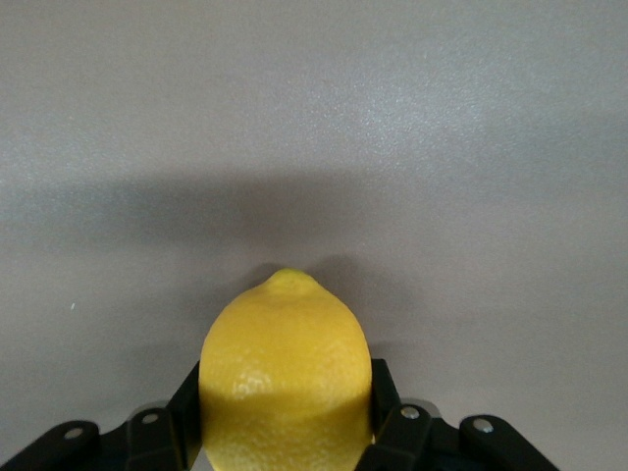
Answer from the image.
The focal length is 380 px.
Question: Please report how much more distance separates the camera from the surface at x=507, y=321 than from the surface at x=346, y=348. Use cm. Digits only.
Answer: 4

